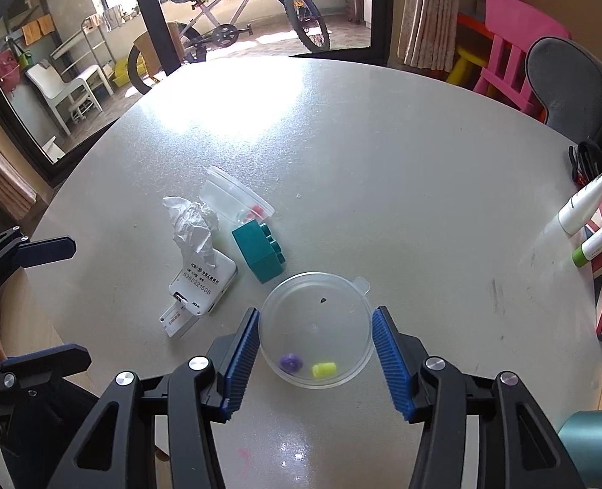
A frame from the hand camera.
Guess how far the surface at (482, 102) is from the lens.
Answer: approximately 27.6 cm
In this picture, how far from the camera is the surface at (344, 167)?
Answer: approximately 23.2 cm
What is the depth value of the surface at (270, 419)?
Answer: approximately 14.0 cm
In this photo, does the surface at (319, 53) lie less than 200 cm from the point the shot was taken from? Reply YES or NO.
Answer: YES
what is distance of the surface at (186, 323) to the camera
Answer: approximately 17.2 cm
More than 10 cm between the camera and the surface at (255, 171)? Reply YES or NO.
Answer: YES
